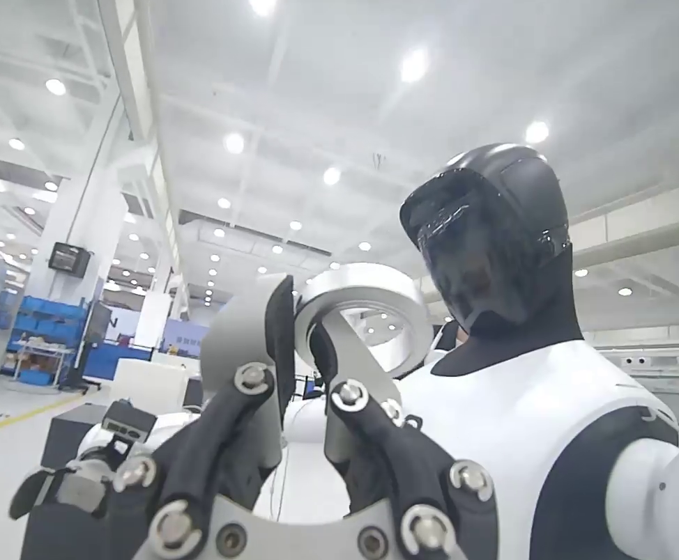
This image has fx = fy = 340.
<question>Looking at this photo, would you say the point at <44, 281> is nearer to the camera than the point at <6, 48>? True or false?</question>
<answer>false</answer>
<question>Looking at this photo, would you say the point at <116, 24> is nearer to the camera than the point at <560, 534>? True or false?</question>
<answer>false</answer>
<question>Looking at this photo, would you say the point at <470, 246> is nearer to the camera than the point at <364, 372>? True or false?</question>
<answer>false</answer>
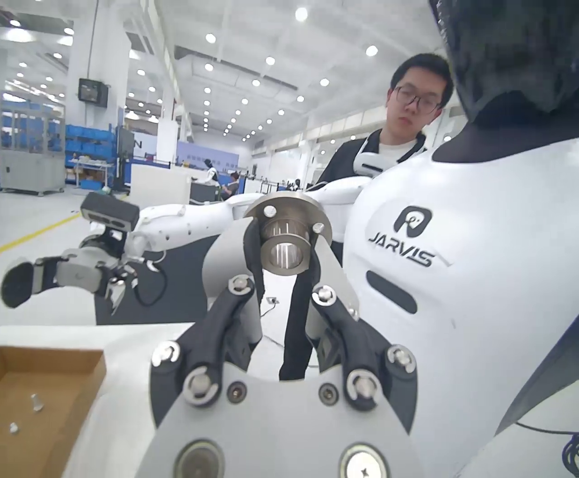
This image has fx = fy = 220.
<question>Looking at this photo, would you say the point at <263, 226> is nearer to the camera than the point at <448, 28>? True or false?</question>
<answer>true</answer>
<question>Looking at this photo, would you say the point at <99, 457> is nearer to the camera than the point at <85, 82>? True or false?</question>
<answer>true</answer>
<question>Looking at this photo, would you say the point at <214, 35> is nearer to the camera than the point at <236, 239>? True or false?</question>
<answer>false</answer>
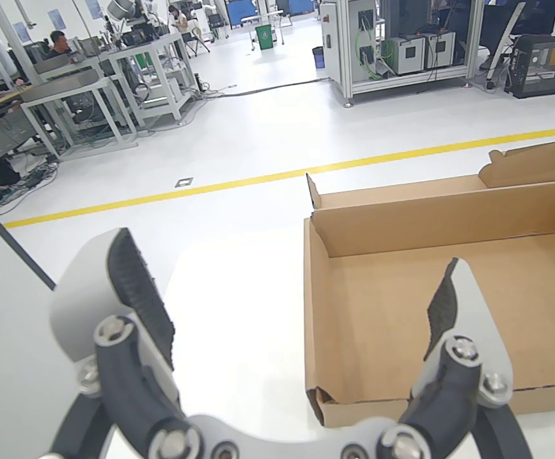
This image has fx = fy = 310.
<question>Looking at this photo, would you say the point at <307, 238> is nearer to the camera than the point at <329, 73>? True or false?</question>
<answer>true</answer>
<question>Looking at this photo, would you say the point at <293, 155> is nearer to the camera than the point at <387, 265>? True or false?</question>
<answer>false</answer>
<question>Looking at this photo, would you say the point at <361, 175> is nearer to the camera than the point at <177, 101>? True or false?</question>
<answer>true</answer>
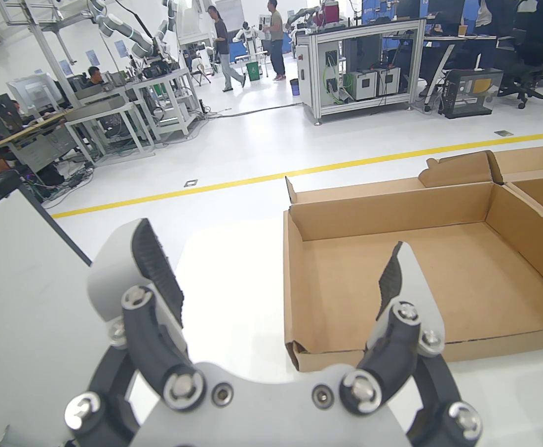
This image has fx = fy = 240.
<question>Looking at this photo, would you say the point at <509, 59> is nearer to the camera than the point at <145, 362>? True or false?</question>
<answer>false</answer>
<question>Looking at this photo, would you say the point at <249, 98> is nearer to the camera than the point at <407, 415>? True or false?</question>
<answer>false</answer>
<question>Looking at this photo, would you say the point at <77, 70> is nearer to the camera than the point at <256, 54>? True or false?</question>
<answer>true</answer>
